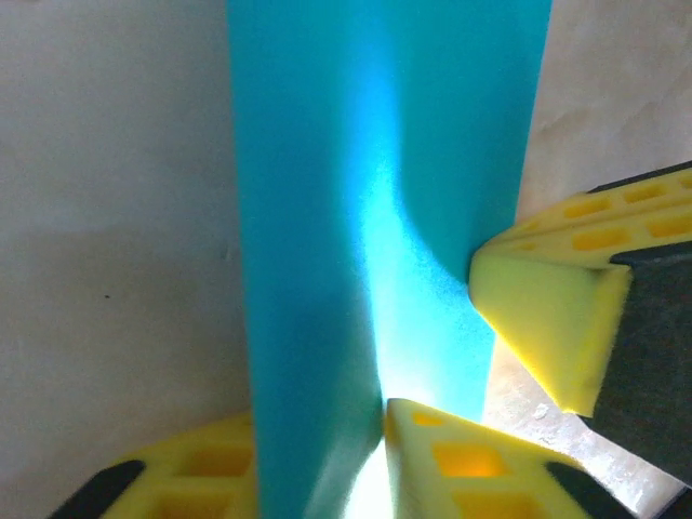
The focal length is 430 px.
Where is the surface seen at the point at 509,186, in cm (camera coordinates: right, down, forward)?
(4.2, -1.9, 10.4)

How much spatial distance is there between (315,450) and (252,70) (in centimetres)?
6.6

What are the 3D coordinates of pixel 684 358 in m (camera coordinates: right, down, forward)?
(0.059, 0.016, 0.072)

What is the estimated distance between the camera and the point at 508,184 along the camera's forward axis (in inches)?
4.09

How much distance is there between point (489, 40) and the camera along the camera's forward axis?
87mm

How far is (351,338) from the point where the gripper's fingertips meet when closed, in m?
0.022

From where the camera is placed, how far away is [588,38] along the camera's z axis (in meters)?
0.108

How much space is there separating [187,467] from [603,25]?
0.139 m

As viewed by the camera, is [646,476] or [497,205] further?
[646,476]

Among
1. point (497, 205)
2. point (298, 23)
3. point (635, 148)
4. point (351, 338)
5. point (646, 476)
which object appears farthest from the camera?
point (646, 476)

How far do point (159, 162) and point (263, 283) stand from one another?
24mm

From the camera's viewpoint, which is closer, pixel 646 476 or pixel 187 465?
pixel 187 465

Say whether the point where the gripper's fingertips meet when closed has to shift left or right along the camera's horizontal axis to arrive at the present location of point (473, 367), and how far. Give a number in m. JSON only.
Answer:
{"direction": "right", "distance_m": 0.036}

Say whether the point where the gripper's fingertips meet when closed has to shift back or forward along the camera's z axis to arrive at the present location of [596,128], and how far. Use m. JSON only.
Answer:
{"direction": "forward", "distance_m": 0.026}

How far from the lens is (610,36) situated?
11.2 centimetres

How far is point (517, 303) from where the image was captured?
0.304ft

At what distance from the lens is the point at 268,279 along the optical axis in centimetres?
6.9

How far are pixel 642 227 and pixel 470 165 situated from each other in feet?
0.118

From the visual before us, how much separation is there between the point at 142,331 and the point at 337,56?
55 mm

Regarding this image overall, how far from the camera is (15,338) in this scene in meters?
0.061

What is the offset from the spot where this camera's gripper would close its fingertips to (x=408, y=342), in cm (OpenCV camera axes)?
(1.5, -1.6, 0.3)

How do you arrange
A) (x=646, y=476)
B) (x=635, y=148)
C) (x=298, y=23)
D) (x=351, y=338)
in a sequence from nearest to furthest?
(x=298, y=23), (x=351, y=338), (x=635, y=148), (x=646, y=476)

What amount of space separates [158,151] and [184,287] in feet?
0.073

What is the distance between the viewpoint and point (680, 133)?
0.147 metres

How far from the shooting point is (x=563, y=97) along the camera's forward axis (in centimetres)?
10.9

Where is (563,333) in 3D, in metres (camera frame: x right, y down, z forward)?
(0.044, 0.014, 0.082)

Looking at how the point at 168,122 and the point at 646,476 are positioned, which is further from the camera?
the point at 646,476
